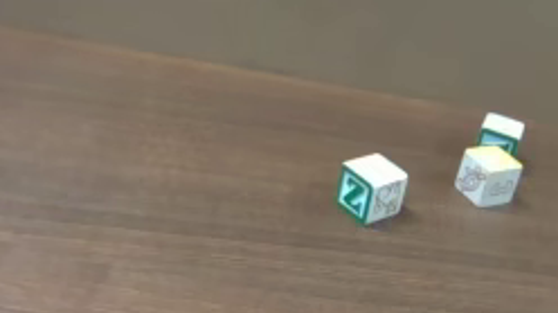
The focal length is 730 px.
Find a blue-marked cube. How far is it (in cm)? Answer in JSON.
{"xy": [372, 179], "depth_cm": 44.5}
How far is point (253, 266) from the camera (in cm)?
39.9
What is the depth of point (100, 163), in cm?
45.6
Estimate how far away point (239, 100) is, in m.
0.569
